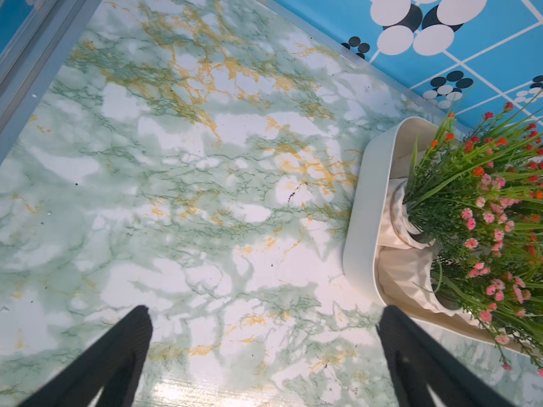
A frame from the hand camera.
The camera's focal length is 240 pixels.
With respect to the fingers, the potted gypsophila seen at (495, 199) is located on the right.
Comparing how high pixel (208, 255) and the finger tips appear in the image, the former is higher.
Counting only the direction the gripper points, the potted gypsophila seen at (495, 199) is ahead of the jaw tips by 0.15 m.
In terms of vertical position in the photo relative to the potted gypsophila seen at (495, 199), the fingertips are further down.
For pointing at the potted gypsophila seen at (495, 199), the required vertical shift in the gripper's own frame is down.
